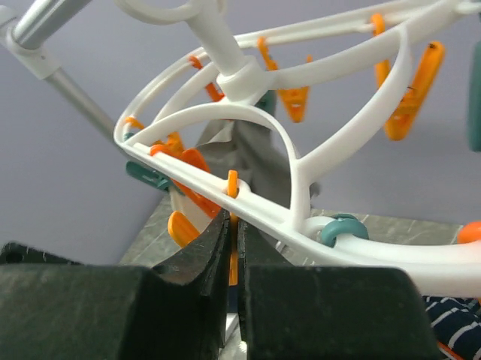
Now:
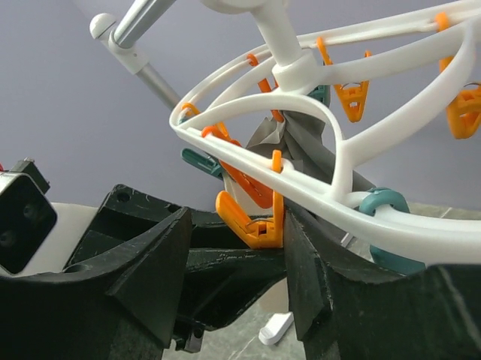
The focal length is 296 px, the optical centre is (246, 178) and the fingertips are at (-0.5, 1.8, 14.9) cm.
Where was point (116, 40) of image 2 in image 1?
[17, 38]
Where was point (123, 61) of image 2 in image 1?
[27, 63]
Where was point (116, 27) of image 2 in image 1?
[16, 23]
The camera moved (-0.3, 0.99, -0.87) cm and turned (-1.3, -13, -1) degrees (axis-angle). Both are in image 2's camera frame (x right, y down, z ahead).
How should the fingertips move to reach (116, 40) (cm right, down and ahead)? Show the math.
Same point in image 1: (17, 38)
Lens distortion: small
Corrected for the turn = (17, 38) rotated by (1.3, 13, 1) degrees = (110, 46)
Disparity in x = 110 - 116 = -6 px, too small to triangulate
Depth ~ 28.4 cm
Right of the camera ~ -12.6 cm
Down from the camera ~ -13.5 cm
Offset = (right, down, depth) - fingertips = (-12.6, -13.5, 28.4) - (-0.5, 1.8, 14.9) = (-12.1, -15.3, 13.5) cm
If I closed now, would that point be between the fingertips? no
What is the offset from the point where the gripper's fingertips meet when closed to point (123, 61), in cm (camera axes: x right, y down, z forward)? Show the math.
Same point in image 1: (27, 63)
Lens distortion: small
Corrected for the turn = (27, 63) rotated by (1.3, 13, 1) degrees = (118, 67)
Disparity in y = 67 - 61 = 6 px, too small to triangulate
Depth ~ 30.9 cm
Right of the camera ~ -13.0 cm
Down from the camera ~ -12.4 cm
Offset = (right, down, depth) - fingertips = (-13.0, -12.4, 30.9) - (-0.5, 1.8, 14.9) = (-12.5, -14.2, 16.0) cm
If I closed now, would that point be between the fingertips? no
